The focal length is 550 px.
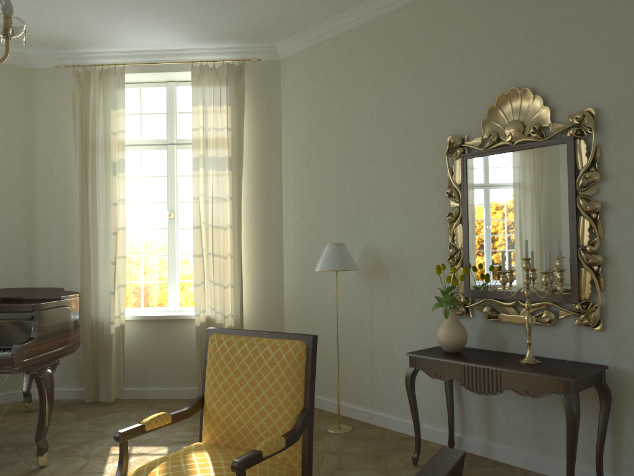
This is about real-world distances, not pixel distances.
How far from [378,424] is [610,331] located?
2095 millimetres

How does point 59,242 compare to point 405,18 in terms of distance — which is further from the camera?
point 59,242

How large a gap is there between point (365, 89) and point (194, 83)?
72.9 inches

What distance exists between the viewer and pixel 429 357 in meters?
3.65

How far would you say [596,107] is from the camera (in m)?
3.38

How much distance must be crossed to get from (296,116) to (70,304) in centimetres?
275

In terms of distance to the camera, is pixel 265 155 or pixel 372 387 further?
pixel 265 155

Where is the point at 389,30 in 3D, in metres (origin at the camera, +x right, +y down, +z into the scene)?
(0.61, -1.74, 4.62)

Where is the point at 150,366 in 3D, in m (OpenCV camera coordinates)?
(-1.73, 1.33, 5.69)

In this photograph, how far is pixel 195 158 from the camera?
5552 millimetres

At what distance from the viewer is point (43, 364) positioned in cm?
385

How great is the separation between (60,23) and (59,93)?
1.01 metres

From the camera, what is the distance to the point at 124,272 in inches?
219

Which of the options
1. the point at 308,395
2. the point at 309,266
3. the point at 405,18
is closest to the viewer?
the point at 308,395

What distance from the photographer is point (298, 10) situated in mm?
4808

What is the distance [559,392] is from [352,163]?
2.65 metres

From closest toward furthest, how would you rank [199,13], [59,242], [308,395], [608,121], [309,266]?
[308,395] → [608,121] → [199,13] → [309,266] → [59,242]

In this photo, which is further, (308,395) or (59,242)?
(59,242)

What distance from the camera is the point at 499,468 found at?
3707mm

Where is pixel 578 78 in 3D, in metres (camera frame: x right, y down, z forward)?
(1.65, -1.01, 3.46)

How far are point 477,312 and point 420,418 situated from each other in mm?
1018

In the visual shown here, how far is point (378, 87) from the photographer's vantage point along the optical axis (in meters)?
4.71

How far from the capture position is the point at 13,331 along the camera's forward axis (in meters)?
3.77
